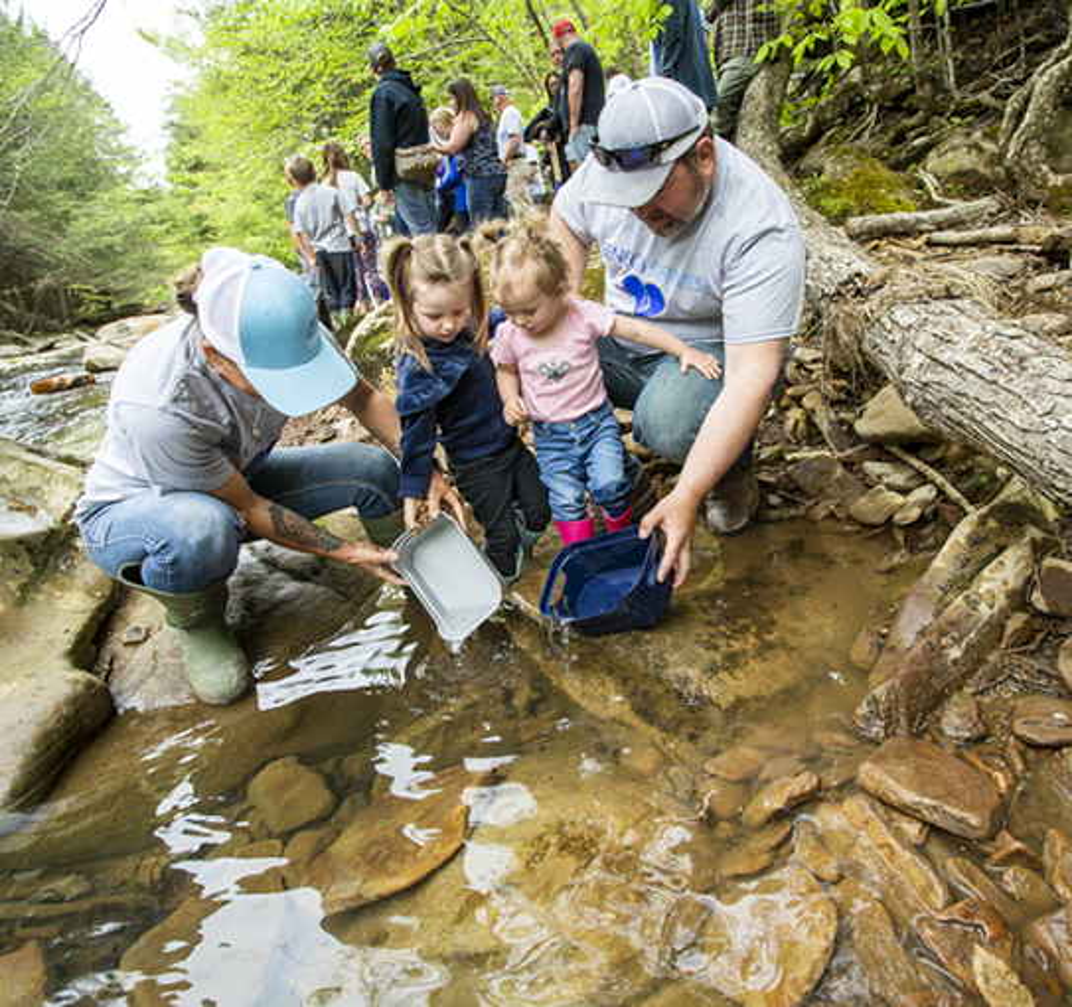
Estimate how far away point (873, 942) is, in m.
1.261
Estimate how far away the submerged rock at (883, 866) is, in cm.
142.7
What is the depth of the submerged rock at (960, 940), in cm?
125.2
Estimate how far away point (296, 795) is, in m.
1.872
